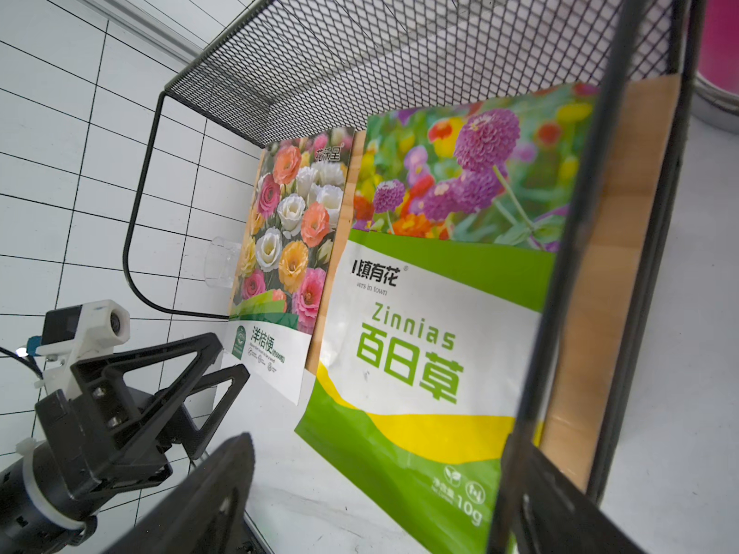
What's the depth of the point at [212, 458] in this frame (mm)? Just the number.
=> 82
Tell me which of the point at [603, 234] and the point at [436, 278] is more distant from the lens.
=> point at [436, 278]
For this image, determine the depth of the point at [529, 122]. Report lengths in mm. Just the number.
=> 122
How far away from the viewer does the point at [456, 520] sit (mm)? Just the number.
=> 118
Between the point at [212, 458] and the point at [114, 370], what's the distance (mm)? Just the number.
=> 155
